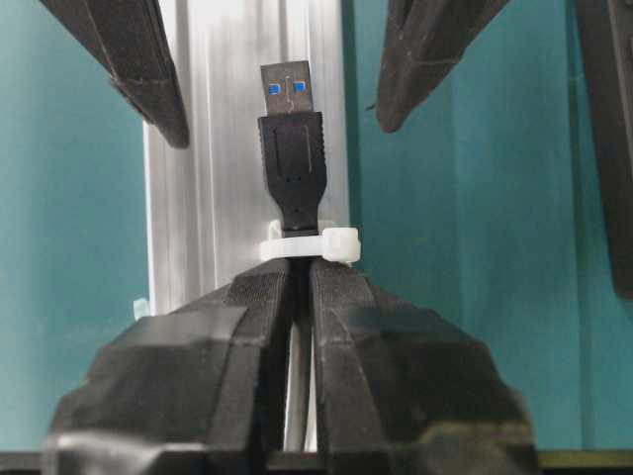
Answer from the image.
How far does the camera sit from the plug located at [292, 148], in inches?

6.0 inches

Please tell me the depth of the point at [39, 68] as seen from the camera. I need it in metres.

0.207 metres

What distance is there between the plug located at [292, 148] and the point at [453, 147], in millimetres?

93 millimetres

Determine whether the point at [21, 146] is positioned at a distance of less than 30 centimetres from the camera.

Yes

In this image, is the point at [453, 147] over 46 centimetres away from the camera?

No

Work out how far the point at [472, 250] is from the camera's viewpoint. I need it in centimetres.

22.7 centimetres

